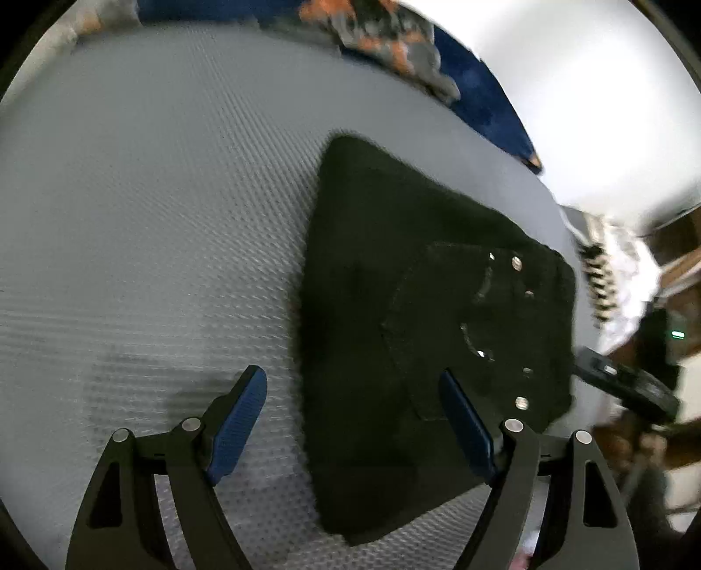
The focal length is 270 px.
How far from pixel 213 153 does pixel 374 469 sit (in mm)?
226

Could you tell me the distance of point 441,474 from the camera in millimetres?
129

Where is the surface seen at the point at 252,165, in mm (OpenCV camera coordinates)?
(-70, -91, 165)

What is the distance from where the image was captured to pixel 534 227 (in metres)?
0.385

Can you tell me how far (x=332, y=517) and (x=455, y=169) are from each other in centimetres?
37.1

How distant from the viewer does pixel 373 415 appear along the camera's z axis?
0.446 feet

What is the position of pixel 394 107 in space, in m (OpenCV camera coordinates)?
(0.058, -0.247, 0.290)

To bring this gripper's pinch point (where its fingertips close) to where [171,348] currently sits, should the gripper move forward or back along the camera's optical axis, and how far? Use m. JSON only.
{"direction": "back", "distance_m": 0.020}

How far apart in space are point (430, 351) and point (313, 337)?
70 millimetres

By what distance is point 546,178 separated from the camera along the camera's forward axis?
23.81 inches

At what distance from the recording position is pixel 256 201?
0.517ft

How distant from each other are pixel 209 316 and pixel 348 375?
0.080m

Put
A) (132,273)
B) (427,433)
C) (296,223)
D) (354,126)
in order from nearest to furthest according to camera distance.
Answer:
1. (132,273)
2. (427,433)
3. (296,223)
4. (354,126)

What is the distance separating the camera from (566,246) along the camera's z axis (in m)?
0.477

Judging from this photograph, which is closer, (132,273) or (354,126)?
(132,273)

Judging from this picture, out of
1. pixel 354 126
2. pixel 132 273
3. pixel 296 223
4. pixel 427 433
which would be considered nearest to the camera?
pixel 132 273

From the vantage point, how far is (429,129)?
31.1 cm

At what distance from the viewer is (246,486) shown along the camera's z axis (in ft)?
0.336

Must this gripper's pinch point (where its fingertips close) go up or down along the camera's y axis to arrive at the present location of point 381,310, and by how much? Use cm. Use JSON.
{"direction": "up", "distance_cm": 2.6}

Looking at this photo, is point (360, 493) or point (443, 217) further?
point (443, 217)

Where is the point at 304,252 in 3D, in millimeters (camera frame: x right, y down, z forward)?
(-28, -26, 163)

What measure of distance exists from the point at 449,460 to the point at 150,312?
187 mm

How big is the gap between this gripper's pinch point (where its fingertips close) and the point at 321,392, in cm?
2.3

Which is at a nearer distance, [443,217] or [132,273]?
[132,273]

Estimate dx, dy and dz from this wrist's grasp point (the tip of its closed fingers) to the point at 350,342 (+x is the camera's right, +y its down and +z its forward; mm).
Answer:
(0, -9, 13)

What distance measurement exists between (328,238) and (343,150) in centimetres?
7.0

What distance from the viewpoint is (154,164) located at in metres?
0.129
